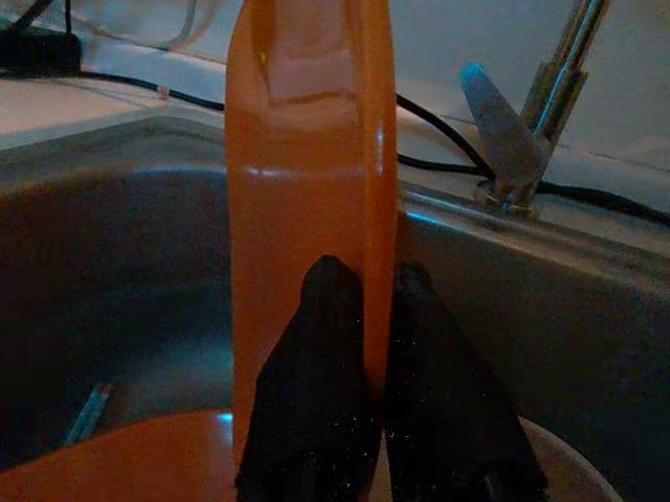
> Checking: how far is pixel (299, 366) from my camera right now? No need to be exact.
Pixel (299, 366) appears at a camera distance of 0.06 metres.
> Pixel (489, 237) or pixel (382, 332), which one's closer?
Between pixel (382, 332) and pixel (489, 237), the lens is nearest to pixel (382, 332).
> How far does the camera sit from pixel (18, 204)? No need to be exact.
By my estimate, pixel (18, 204) is 0.20 metres from the camera.
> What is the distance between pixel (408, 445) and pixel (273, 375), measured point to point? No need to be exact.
The straight-line distance between pixel (408, 445) and pixel (273, 375) is 0.02 metres.
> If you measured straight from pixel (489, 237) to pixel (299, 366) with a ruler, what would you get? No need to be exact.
The direct distance between pixel (489, 237) and pixel (299, 366) works out to 0.21 metres.
